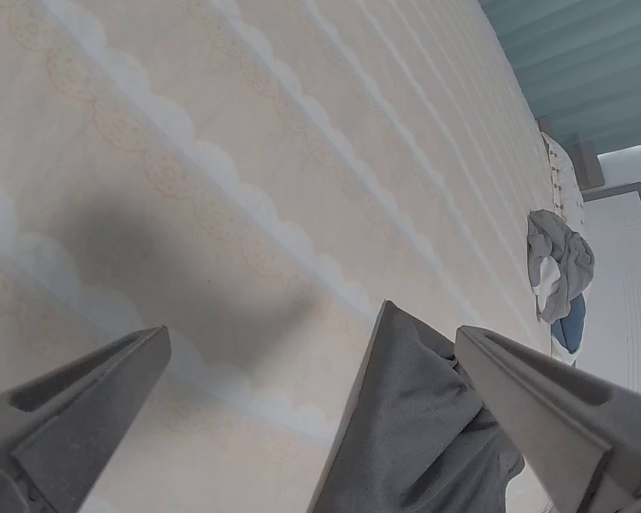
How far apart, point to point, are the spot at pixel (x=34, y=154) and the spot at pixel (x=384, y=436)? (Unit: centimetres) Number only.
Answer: 22.3
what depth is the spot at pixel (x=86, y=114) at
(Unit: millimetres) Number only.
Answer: 94
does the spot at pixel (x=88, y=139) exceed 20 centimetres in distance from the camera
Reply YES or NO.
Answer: NO.
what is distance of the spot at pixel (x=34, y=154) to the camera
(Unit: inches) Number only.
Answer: 3.2
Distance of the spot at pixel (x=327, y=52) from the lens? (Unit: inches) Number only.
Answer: 7.5
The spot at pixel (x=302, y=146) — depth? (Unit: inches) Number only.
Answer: 6.8
